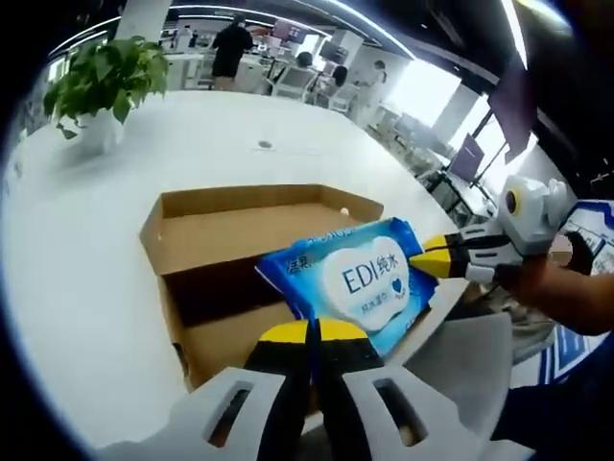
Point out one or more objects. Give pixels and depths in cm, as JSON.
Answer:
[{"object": "open brown cardboard shoe box", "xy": [240, 259], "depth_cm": 18.7}]

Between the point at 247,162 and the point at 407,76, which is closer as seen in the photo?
the point at 247,162

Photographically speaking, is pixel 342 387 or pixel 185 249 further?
pixel 185 249

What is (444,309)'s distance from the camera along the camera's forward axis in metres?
0.371

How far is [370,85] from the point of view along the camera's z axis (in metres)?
2.807

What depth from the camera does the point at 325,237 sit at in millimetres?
149

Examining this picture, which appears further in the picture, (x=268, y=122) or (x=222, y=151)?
(x=268, y=122)

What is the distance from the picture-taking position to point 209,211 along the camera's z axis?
0.947 feet

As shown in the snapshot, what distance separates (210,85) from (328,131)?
252.9 cm

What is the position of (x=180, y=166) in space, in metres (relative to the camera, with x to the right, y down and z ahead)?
(-0.287, -0.133, 0.350)

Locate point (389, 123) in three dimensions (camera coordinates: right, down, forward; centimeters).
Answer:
(178.5, -252.4, 416.0)

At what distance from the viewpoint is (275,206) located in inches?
14.16

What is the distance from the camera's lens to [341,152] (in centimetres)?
68.7

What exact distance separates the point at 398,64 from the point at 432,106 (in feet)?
5.195

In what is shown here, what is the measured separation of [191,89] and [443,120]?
5.093m

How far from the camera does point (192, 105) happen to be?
565mm

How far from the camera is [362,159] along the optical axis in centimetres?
71.8

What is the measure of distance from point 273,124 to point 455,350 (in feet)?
2.686
